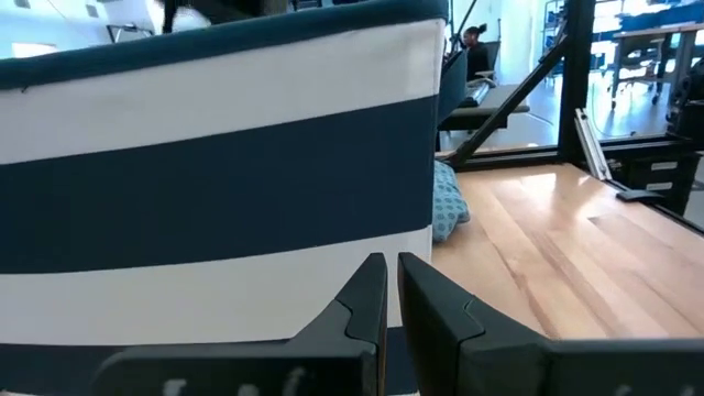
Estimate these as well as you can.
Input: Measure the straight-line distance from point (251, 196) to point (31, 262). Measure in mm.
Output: About 119 mm
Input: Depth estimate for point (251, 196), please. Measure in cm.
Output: About 16.4 cm
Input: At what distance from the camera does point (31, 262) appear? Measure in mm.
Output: About 176 mm
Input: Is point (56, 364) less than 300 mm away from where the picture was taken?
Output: Yes
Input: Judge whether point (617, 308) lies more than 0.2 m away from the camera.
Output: Yes
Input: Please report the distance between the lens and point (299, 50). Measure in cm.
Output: About 14.0 cm
